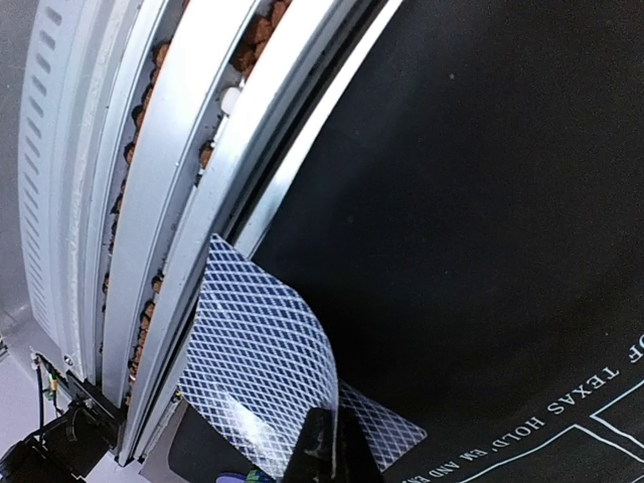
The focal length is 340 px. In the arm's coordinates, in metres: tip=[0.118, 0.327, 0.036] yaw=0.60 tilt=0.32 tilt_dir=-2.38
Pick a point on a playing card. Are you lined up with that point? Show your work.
Playing card: pixel (257, 363)
Going straight down, the gripper lands at: (347, 382)
Offset right in the picture: about -0.027 m
Offset up in the picture: about 0.010 m
Picture right, in the arm's axes = (cos(yaw), sin(yaw)) = (cos(0.60), sin(0.60)) = (0.825, 0.565)
Picture up, in the arm's axes = (-sin(yaw), cos(yaw)) = (-0.565, 0.825)
Move = offset right * picture right + offset up * picture up = -0.027 * (0.825, 0.565) + 0.010 * (-0.565, 0.825) = (-0.028, -0.007) m
Goal = tip + move = (0.118, 0.327) + (-0.028, -0.007) = (0.090, 0.320) m
Distance to move = sqrt((-0.028)^2 + (-0.007)^2) = 0.029 m
Lined up (within 0.02 m)? 0.029 >= 0.02, so no
